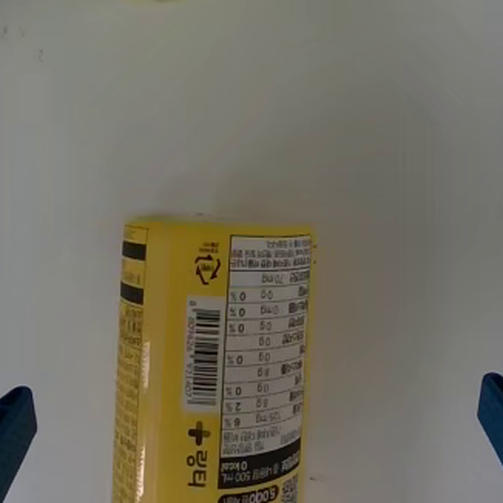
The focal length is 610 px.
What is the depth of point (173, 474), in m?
0.17
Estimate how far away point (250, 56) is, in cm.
23.3
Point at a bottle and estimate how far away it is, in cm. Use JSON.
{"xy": [212, 454], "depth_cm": 17.3}
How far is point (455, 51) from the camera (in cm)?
21.3
